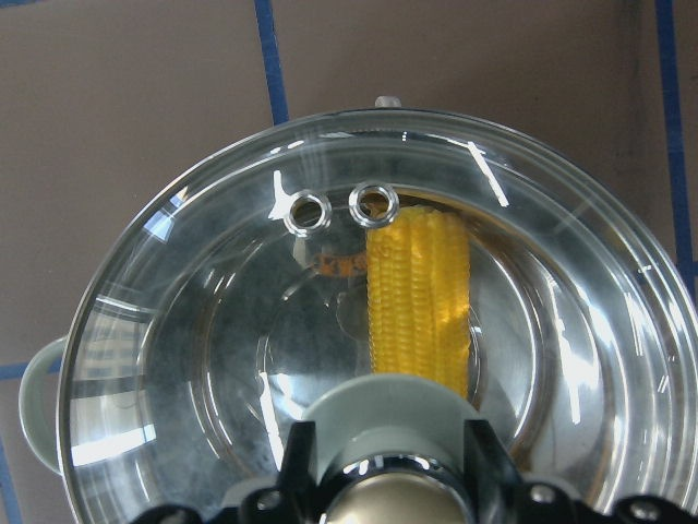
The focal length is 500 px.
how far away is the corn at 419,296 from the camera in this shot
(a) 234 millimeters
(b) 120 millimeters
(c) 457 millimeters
(a)

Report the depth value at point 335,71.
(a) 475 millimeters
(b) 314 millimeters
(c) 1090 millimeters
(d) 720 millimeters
(b)

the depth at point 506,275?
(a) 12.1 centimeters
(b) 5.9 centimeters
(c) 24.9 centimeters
(c)

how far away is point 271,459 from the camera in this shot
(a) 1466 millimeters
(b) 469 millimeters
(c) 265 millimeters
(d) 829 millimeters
(c)

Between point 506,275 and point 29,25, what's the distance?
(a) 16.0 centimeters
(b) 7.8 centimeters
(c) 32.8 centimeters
(c)

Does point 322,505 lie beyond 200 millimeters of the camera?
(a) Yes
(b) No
(b)

